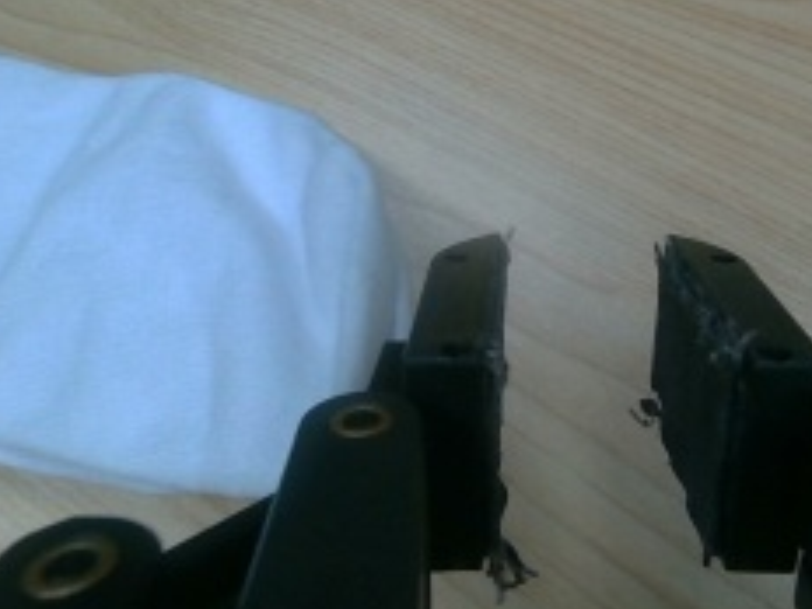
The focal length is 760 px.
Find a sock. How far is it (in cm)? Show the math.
Position in the image: (64, 271)
Opposite edges: (9, 464), (105, 77)
Size in the image = √((105 − 9)² + (464 − 77)²) = 399 px
Real size ≈ 8.8 cm
Distance = focal length × real size ÷ size in the image = 760 × 8.8 ÷ 399 = 16.8 cm
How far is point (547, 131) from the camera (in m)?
0.173
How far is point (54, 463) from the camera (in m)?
0.142
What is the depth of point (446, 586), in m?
0.134
